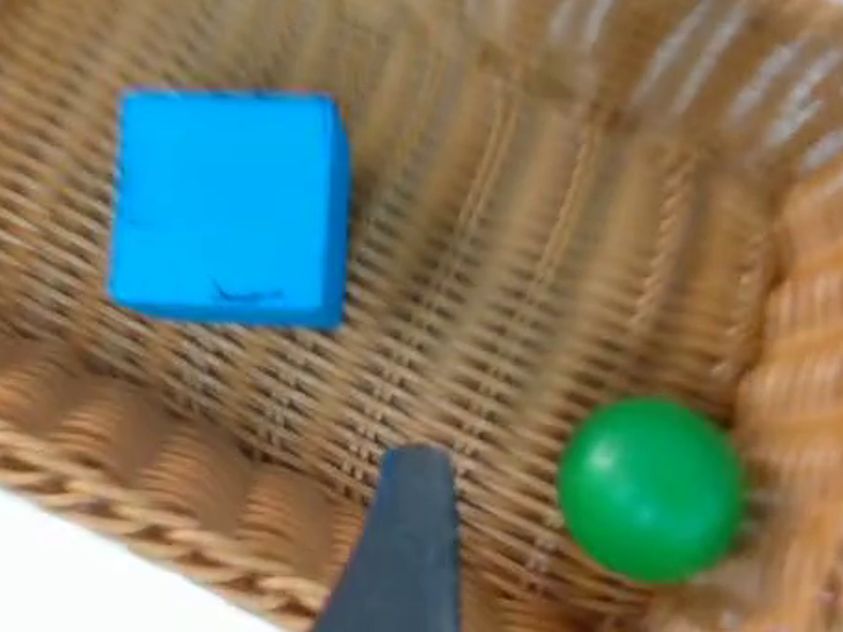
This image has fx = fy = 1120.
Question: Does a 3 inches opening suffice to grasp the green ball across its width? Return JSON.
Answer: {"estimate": true}

